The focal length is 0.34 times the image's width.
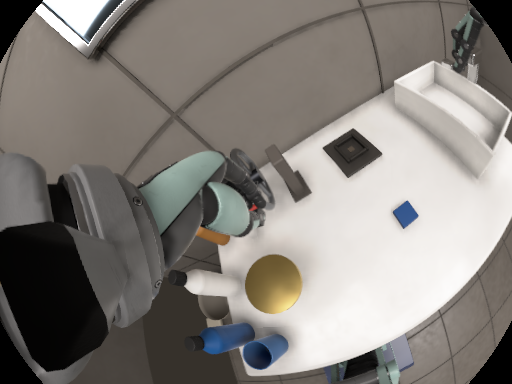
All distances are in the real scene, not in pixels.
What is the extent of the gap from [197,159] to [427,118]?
542mm

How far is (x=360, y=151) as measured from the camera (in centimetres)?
36.8

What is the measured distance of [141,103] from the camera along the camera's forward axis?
0.310 meters

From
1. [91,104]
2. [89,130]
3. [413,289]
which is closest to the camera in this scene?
[413,289]

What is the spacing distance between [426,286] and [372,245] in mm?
154

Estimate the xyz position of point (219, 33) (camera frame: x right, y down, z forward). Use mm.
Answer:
(-77, -334, 249)

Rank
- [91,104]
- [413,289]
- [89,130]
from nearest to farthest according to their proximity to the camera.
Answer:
[413,289]
[91,104]
[89,130]

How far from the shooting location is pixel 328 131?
0.482 metres

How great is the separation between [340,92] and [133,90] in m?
0.556

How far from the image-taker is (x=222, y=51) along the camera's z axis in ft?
0.927

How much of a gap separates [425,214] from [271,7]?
0.549 meters

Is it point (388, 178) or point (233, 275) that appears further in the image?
point (233, 275)

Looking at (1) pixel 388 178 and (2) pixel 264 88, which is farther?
(2) pixel 264 88

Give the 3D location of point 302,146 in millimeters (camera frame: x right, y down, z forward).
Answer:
(145, -142, 511)

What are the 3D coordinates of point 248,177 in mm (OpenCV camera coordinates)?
(-8, -15, 178)

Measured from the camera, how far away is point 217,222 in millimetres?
93

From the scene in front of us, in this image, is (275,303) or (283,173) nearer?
(275,303)

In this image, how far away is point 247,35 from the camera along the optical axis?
0.265 metres

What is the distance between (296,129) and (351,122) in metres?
0.180

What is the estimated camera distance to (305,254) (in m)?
0.353

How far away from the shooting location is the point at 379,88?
1.352 ft

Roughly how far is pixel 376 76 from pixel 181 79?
580 millimetres

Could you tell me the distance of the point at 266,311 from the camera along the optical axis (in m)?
0.224
